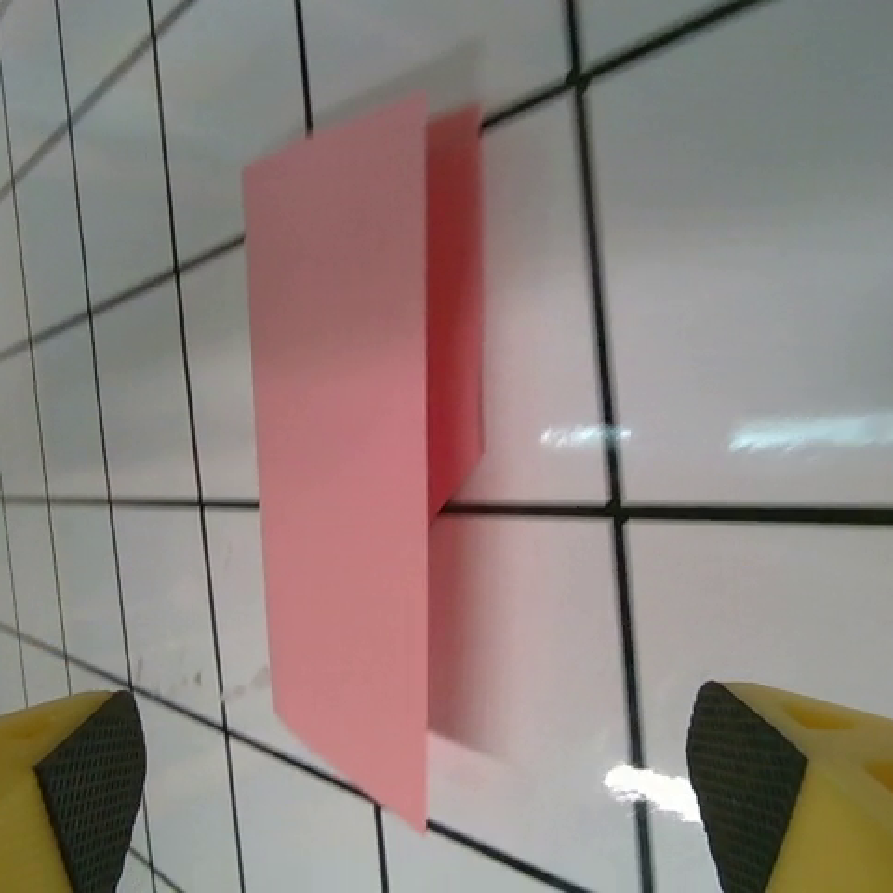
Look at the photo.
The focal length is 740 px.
Operator: Please tell me how long the creased salmon-pink paper is. Report lengths in centimetres.
Robot: 20.1
Operator: What is the distance between the camera and the creased salmon-pink paper? Report lengths in centimetres.
Robot: 21.1
